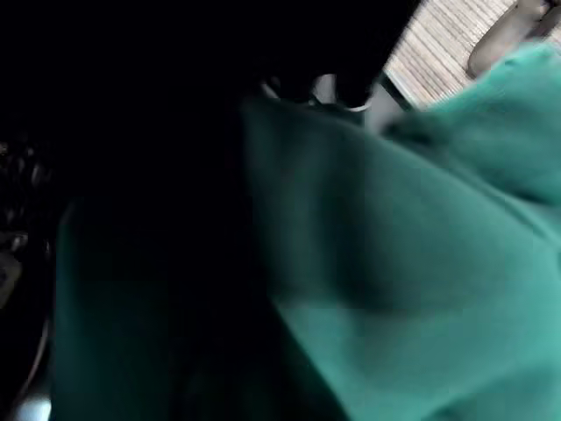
1. Could you check if pixel column 257, row 175 is closer to the camera than 5 centimeters?
no
2. Checking: how far is pixel column 370, row 154 from my camera right now, in cm?
~7.3 centimeters
3. Find the depth of pixel column 381, row 278. Answer in cm.
~7.0 centimeters
4. So how far is pixel column 536, row 376 from pixel column 342, row 224, in cm?
~5.9 centimeters
5. Guess how far pixel column 354, row 295 is from the lens. Answer in cm.
~7.0 centimeters
6. Less than 10 centimeters from the camera: is that where pixel column 437, row 223 is?
yes
7. I need to know: is pixel column 536, row 376 over 4 centimeters from the camera?
yes
